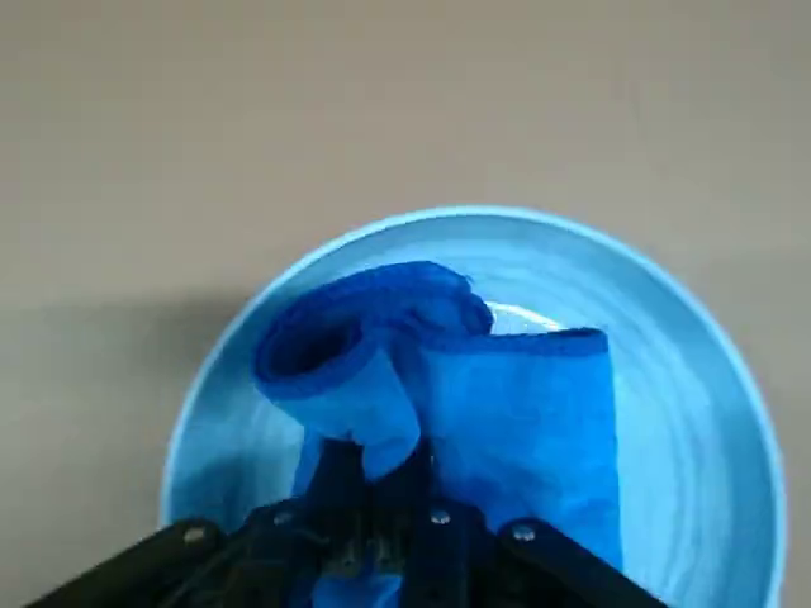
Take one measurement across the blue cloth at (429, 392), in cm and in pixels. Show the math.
True span ≈ 10.2 cm
Edges: (257, 352), (615, 436)
Span in pixels = √((615 - 257)² + (436 - 352)²) = 368 px
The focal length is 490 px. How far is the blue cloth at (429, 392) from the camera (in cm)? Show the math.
Depth = focal length × true span / span in pixels = 490 × 10.2 / 368 = 13.6 cm
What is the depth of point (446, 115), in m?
0.184
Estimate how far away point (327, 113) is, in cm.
18.3
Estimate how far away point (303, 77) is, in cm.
18.3
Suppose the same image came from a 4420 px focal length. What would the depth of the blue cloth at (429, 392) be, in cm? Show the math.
Depth = focal length × true span / span in pixels = 4420 × 10.2 / 368 = 122.5 cm
